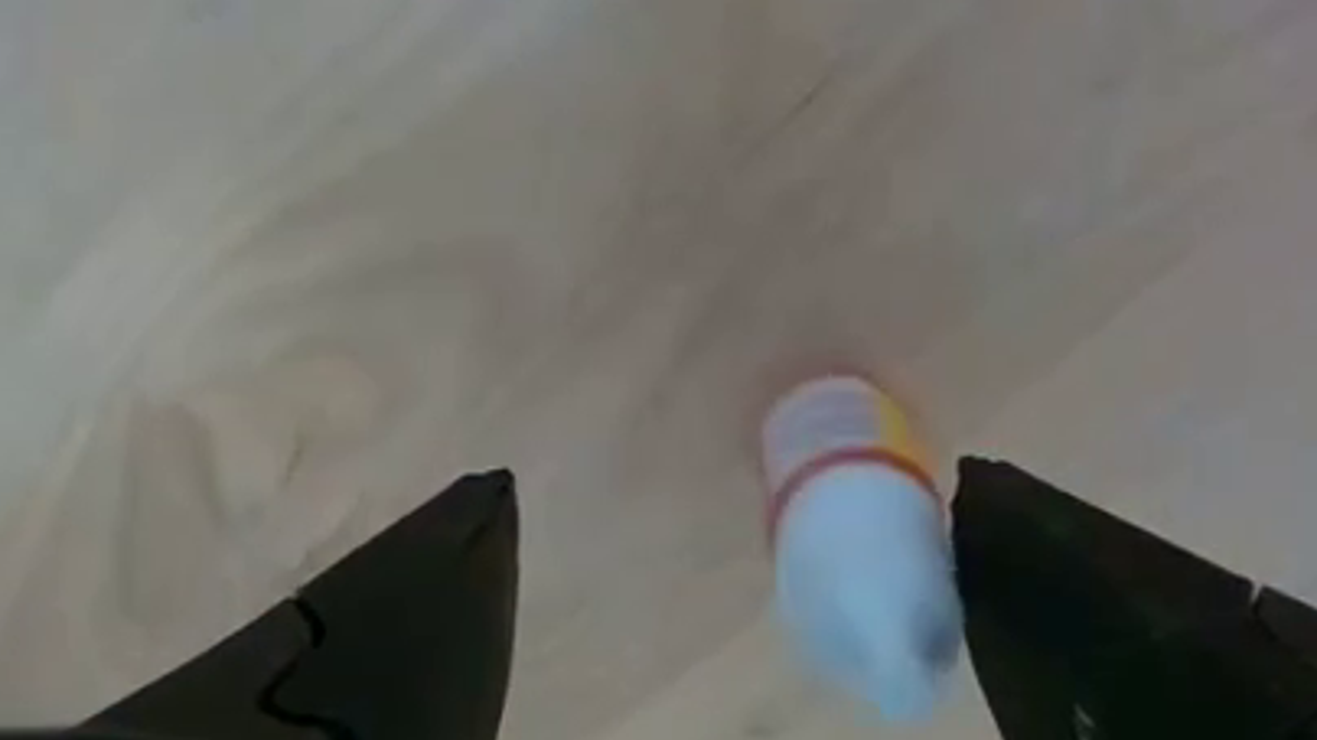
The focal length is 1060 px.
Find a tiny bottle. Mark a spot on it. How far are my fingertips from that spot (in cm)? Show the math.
Where the fingertips would meet: pixel (726, 491), depth ≈ 11.0 cm
Tiny bottle: pixel (855, 510), depth ≈ 9.9 cm
Forward = object depth - fingertip depth = 9.9 - 11.0 = -1.1 cm
Right of the fingertips ≈ 1.1 cm
Down from the fingertips ≈ 0.0 cm
Straight-line distance = sqrt(forward^2 + right^2 + down^2) = sqrt((-1.1)^2 + 1.1^2 + 0.0^2) = 1.6 cm
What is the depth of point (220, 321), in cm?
12.7
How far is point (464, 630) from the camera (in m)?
0.083
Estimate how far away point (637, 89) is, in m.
0.116
